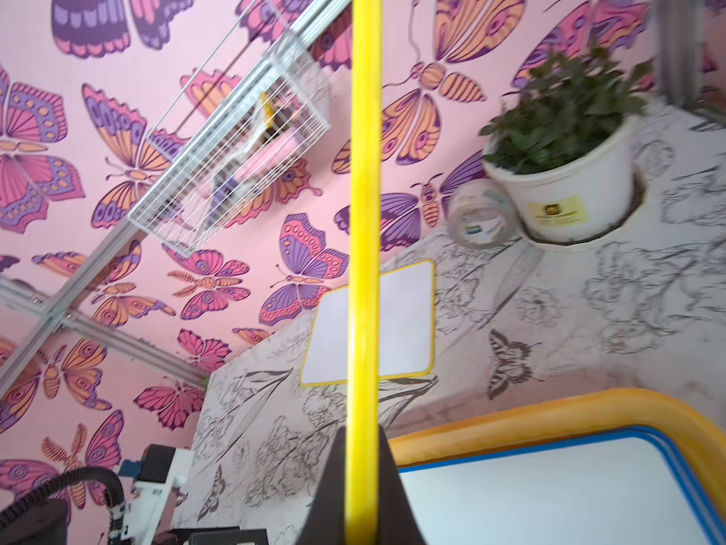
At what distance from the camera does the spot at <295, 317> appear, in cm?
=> 80 centimetres.
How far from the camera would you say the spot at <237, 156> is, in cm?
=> 36 centimetres.
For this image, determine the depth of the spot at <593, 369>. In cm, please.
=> 36 centimetres.
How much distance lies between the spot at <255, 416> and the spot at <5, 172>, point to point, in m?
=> 0.60 metres.
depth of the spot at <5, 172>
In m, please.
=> 0.51 metres.
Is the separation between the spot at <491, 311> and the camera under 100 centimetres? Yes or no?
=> Yes.
